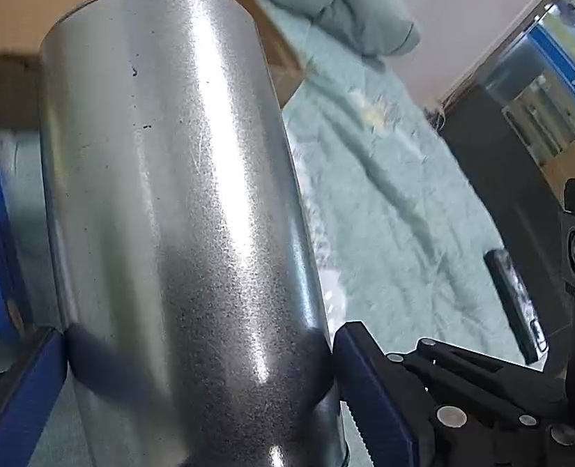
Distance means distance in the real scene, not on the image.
Q: Give an estimate of the distance between the spot at pixel (501, 199) and the spot at pixel (433, 159).
A: 225.0cm
Q: In terms of depth, which comes first from the camera: the spot at pixel (433, 159) or the spot at pixel (416, 279)?
A: The spot at pixel (416, 279)
Q: Order the spot at pixel (409, 415) and the spot at pixel (546, 150) by distance to the camera: which is closest?
A: The spot at pixel (409, 415)
Q: i need the depth for the spot at pixel (185, 143)
A: 11.7cm
Q: The spot at pixel (501, 199) or the spot at pixel (69, 224): which one is farther away from the camera?
A: The spot at pixel (501, 199)
Q: How far is it from the spot at pixel (416, 279) over to the spot at pixel (409, 415)?
A: 37.5cm
